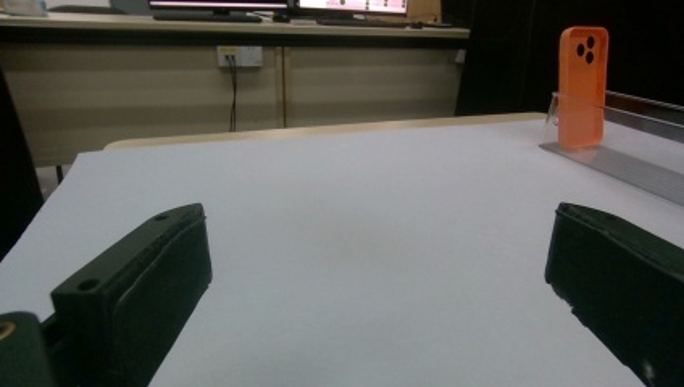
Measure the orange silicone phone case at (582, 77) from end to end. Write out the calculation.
Real size ≈ 15.6 cm
Edges: (580, 148), (584, 28)
Apparent size = √((584 - 580)² + (148 - 28)²) = 120 px
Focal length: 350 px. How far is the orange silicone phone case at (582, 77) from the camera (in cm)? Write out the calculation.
Depth = focal length × real size / apparent size = 350 × 15.6 / 120 = 45.5 cm
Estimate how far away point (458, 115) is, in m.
1.52
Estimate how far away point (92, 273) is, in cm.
6.1
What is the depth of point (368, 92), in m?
1.69
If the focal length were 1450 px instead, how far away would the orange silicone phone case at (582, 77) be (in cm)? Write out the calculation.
Depth = focal length × real size / apparent size = 1450 × 15.6 / 120 = 188.5 cm
